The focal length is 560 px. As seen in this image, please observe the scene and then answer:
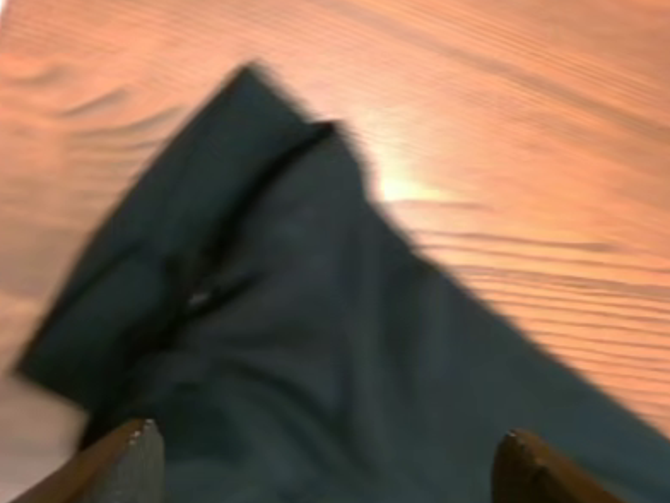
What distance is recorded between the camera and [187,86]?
30.8 centimetres

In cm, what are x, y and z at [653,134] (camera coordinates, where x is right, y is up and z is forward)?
(22.9, 8.4, 39.8)

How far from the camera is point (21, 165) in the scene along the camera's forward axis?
0.286 metres

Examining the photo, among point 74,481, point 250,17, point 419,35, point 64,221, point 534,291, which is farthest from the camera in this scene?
point 534,291

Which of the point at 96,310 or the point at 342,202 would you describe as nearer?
the point at 96,310

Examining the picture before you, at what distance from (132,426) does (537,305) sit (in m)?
0.333

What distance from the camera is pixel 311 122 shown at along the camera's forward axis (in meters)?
0.326

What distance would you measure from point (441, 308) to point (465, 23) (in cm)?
18.3

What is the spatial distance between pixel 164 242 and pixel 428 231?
159 mm

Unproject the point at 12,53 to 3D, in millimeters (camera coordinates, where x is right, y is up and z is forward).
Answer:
(-166, 102, 283)

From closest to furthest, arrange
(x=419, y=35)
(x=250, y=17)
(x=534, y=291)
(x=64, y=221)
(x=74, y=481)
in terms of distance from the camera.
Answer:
1. (x=74, y=481)
2. (x=64, y=221)
3. (x=250, y=17)
4. (x=419, y=35)
5. (x=534, y=291)

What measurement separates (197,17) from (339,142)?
0.345 ft

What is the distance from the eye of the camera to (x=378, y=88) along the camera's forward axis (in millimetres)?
339

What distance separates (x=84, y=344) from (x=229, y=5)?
0.668 feet

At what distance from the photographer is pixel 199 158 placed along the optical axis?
30.9 centimetres

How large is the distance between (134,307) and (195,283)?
35mm

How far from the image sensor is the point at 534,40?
1.210 feet

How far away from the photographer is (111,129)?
0.976ft

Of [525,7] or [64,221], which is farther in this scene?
[525,7]

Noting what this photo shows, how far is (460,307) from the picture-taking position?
357 millimetres

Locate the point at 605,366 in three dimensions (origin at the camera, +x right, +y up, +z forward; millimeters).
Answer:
(191, -82, 391)

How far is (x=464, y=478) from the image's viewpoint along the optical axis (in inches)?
14.22

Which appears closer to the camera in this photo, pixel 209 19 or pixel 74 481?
pixel 74 481
